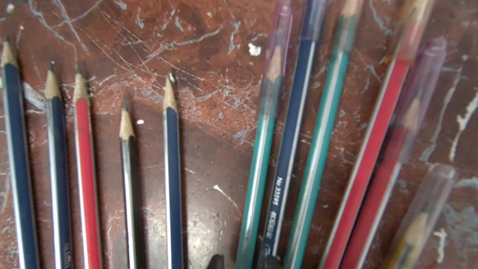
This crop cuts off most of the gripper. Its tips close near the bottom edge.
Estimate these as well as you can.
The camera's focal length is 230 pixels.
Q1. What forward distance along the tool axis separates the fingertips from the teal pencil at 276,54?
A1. 45 millimetres

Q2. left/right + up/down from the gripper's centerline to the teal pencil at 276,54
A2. right by 15 millimetres, then up by 72 millimetres

